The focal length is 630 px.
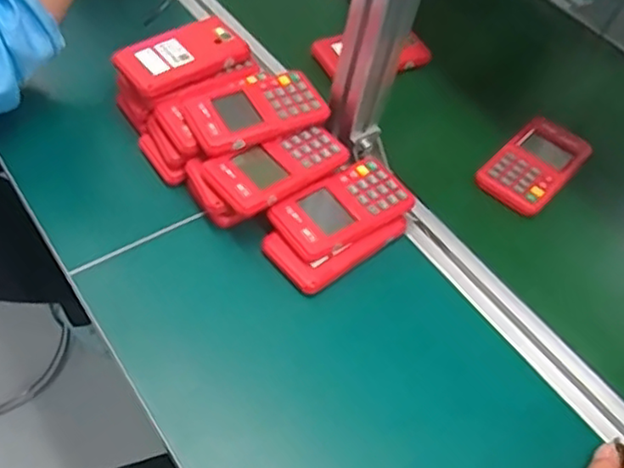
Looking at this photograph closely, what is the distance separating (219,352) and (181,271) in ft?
0.278

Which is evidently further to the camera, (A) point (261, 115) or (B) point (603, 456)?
(A) point (261, 115)

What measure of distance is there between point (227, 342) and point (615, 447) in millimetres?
303

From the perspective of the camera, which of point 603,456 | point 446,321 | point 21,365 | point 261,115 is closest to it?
point 603,456

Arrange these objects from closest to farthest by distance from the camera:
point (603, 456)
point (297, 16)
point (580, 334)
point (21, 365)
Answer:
point (603, 456), point (297, 16), point (21, 365), point (580, 334)

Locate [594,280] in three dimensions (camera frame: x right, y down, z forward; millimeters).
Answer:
(661, 115, 1600)

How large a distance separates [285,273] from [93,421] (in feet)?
2.642

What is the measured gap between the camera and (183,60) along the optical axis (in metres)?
0.628

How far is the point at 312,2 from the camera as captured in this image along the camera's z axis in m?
1.184

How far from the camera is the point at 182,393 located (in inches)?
19.65

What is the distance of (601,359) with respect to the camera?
1.572 meters

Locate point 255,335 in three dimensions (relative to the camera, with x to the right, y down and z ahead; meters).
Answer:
(-0.050, 0.088, 0.537)

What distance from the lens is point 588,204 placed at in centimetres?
162.5

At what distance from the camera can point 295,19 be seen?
3.867 ft

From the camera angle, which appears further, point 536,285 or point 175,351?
point 536,285

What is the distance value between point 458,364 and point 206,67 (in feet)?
1.210

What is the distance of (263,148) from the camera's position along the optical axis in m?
0.590

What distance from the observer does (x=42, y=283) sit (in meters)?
0.801

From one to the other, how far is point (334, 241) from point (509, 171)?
8.60 inches

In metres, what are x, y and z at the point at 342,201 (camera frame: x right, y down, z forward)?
(0.026, -0.029, 0.596)

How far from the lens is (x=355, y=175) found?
0.609 metres

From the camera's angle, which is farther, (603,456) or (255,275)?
(255,275)

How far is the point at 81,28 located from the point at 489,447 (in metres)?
0.572
